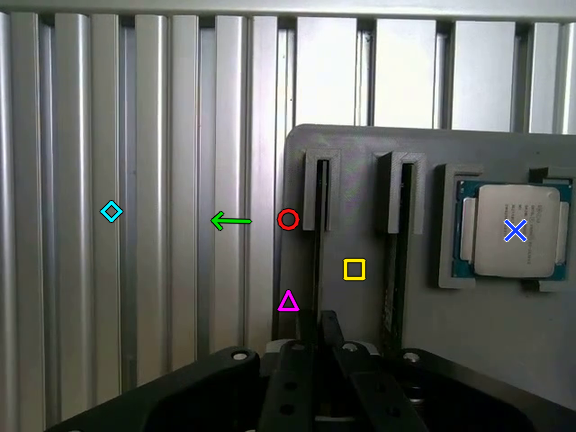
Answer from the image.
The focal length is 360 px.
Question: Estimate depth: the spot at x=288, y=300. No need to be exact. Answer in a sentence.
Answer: It's 178 millimeters away.

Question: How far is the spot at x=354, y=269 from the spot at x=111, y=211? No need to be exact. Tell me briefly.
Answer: About 127 millimeters apart.

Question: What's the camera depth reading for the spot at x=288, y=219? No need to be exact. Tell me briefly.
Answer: About 176 millimeters.

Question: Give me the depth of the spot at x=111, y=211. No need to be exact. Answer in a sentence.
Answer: It's 181 millimeters away.

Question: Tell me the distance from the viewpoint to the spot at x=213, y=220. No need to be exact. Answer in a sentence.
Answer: The depth is 182 millimeters.

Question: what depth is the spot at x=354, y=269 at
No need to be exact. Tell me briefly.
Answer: Close to 174 millimeters.

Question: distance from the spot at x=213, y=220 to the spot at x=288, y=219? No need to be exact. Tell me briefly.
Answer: 39 millimeters or so.

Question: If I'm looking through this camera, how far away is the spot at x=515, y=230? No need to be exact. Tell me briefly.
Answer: Roughly 159 millimeters from the viewpoint.

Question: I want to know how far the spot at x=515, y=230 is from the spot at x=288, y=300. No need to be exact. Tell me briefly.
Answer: 110 millimeters

